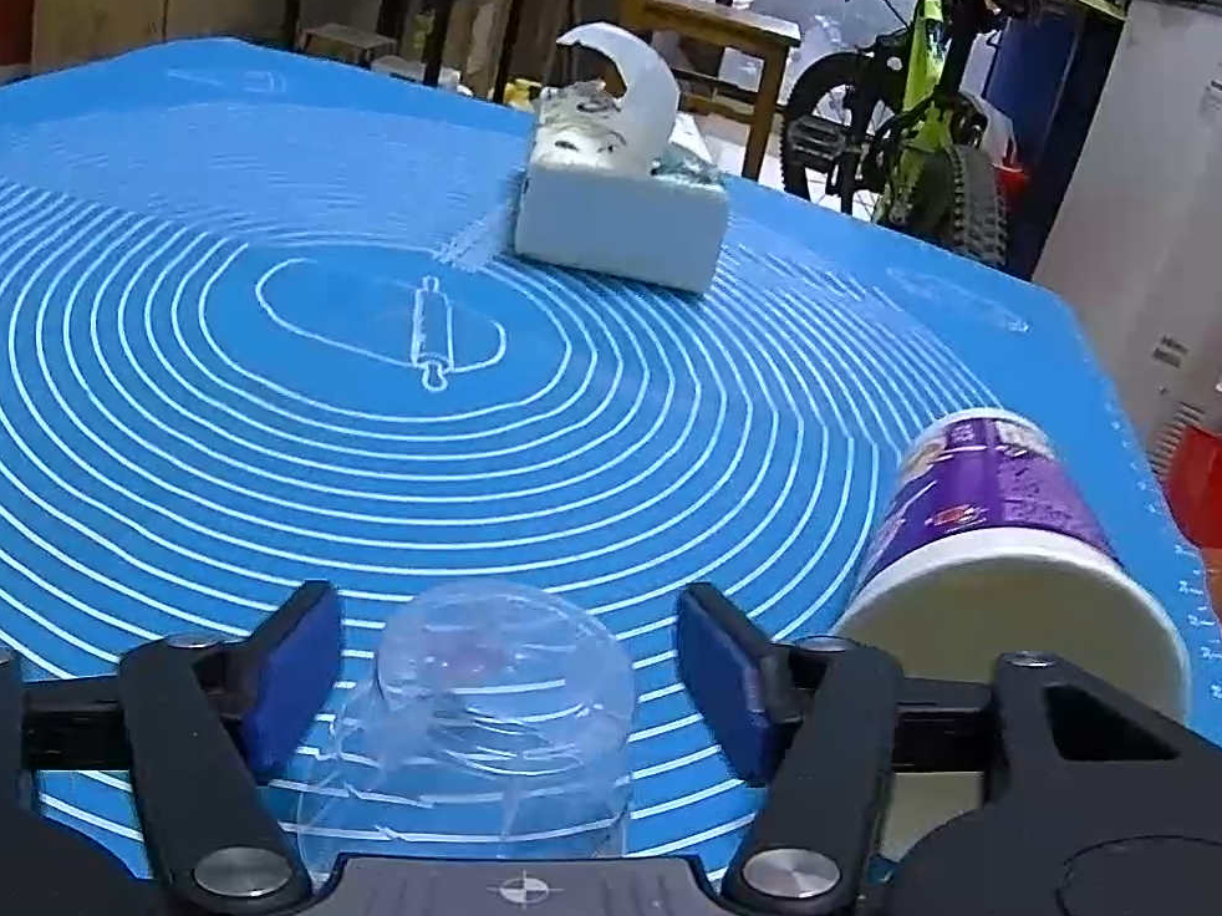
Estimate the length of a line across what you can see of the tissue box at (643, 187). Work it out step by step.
Real span ≈ 8.8 cm
Endpoints: (527, 164), (728, 205)
Span in pixels = √((728 - 527)² + (205 - 164)²) = 205 px
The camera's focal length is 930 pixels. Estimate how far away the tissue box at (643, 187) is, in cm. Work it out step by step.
Depth = focal length × real span / span in pixels = 930 × 8.8 / 205 = 39.9 cm
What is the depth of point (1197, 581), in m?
0.287
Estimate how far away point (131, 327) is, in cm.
30.0
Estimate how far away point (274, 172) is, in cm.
44.6
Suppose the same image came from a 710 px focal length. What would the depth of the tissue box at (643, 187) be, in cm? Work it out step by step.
Depth = focal length × real span / span in pixels = 710 × 8.8 / 205 = 30.5 cm
